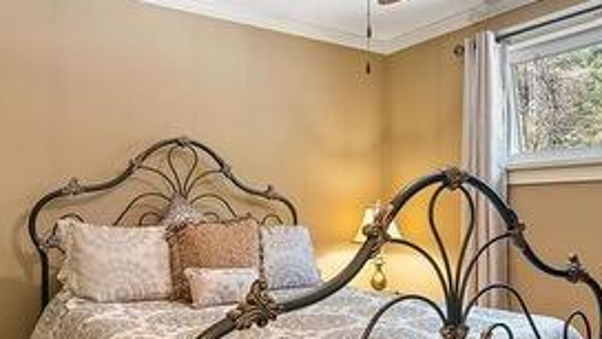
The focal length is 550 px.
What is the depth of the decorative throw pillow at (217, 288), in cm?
257.6
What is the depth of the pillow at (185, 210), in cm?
331.8
